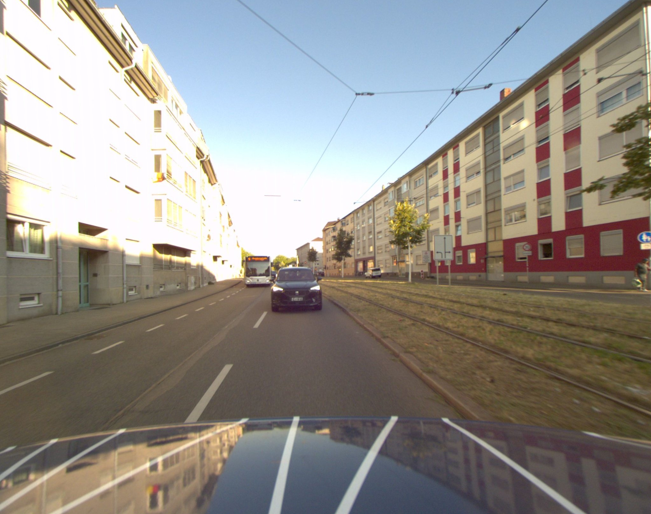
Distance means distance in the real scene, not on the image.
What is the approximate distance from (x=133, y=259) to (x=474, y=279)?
96.9 feet

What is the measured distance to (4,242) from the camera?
25.2 feet

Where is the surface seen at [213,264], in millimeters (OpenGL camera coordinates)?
(-13278, -922, -32704)

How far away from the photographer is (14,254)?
826 centimetres

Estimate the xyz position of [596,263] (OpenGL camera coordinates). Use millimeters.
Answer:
(17032, -468, -20356)

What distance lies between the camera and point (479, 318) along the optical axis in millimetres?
7906

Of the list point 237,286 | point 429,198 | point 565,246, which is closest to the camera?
point 565,246

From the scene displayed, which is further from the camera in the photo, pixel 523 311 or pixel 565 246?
pixel 565 246

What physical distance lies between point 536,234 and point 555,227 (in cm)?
157

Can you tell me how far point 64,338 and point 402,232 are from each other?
23943 mm

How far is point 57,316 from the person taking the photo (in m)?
9.15

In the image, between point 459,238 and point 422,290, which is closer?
point 422,290

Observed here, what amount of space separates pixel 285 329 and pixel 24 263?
28.3ft

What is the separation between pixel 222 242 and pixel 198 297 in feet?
63.8

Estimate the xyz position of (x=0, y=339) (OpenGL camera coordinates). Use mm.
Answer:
(-8009, -2025, -6239)

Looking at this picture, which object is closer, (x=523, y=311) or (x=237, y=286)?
(x=523, y=311)

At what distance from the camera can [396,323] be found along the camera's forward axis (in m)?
7.38

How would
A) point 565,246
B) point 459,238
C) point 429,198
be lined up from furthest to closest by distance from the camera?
1. point 429,198
2. point 459,238
3. point 565,246

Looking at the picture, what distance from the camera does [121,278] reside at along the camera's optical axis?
13.1 meters

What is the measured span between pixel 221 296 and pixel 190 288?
203 inches

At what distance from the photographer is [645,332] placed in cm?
634

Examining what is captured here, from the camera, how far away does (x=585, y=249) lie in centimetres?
2100

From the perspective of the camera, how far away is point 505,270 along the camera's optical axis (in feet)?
90.4
